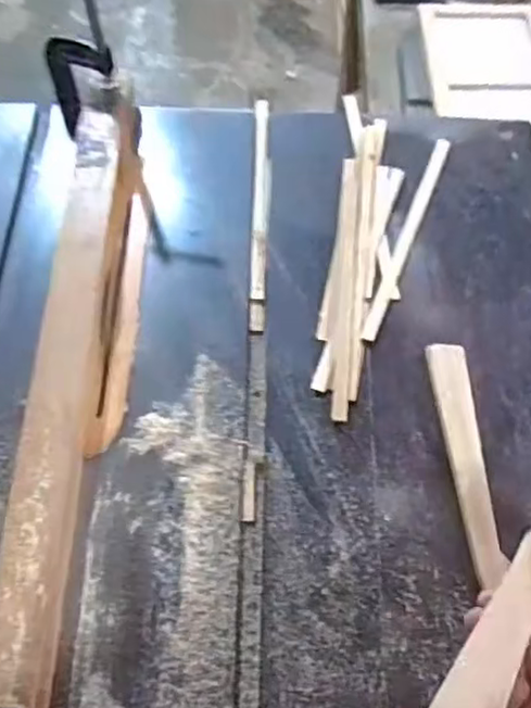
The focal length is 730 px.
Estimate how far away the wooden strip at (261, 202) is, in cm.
82.5
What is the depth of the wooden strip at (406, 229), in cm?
80.3
